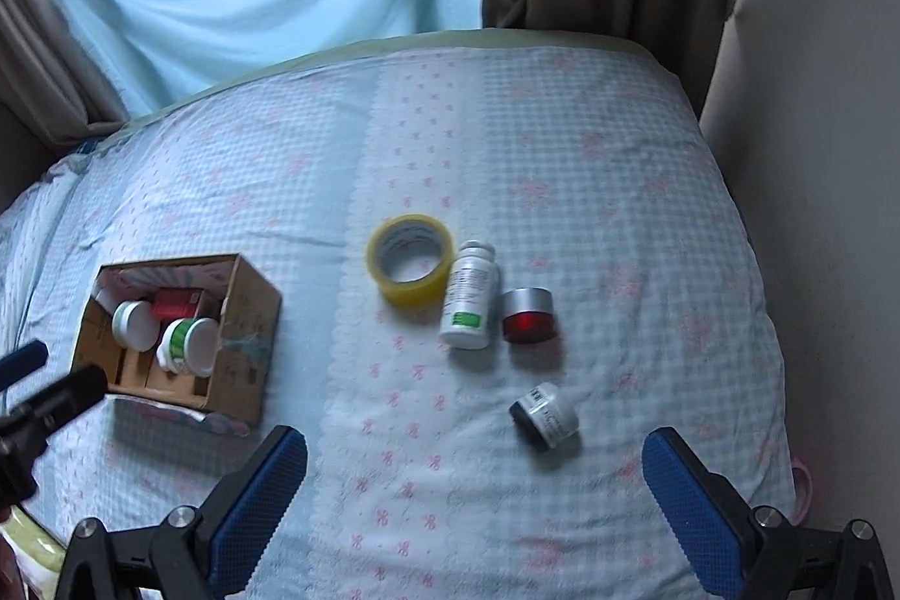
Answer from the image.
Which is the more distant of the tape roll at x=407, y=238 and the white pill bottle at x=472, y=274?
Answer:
The tape roll, it's more distant.
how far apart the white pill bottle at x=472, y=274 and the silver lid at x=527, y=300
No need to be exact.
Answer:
It's about 6 centimeters.
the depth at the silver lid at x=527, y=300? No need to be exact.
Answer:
36 centimeters or so.
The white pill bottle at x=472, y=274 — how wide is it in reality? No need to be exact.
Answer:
Approximately 5 centimeters.
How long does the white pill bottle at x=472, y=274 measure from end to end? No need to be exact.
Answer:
It measures roughly 11 centimeters.
